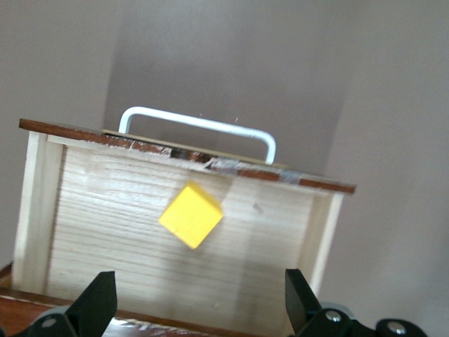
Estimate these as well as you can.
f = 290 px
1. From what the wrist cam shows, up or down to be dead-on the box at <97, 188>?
up
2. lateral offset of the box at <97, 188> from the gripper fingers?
left: 5.2 inches
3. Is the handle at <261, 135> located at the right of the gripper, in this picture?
yes
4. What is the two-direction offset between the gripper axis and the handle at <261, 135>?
right: 2.2 inches; up: 3.1 inches
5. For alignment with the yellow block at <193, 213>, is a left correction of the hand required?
yes
